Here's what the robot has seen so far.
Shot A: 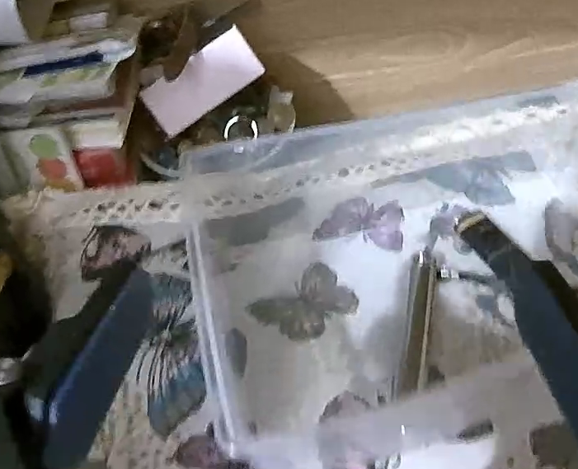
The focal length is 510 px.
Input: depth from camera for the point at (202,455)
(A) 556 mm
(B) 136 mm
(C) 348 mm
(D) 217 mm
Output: (D)
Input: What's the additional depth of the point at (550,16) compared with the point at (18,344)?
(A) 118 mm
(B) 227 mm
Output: (A)
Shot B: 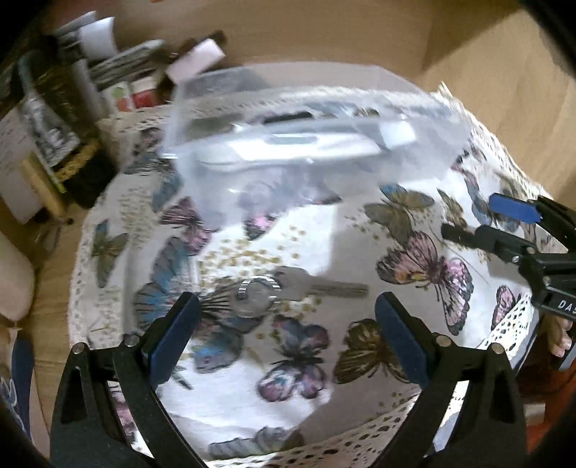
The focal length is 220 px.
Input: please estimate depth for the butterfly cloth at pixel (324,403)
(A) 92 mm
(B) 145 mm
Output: (A)
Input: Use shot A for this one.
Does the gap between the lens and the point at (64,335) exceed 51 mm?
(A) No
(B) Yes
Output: (B)
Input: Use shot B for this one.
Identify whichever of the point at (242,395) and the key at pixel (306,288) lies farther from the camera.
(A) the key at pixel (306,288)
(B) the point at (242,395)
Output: (A)
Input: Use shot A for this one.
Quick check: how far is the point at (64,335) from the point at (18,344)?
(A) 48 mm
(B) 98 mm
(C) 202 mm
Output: (C)
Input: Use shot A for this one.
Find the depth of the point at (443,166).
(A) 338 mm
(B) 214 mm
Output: (A)
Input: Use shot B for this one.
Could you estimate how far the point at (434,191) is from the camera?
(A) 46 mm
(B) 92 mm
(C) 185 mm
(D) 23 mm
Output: (C)
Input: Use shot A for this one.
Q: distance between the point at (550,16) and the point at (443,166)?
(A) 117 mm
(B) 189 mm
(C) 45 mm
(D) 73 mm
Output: (B)
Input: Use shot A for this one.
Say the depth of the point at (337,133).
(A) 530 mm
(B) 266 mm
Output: (B)
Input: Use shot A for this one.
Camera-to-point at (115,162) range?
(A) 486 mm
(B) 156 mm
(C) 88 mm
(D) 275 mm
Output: (D)
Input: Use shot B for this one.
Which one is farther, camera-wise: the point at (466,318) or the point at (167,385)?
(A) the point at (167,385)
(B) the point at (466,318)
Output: (B)
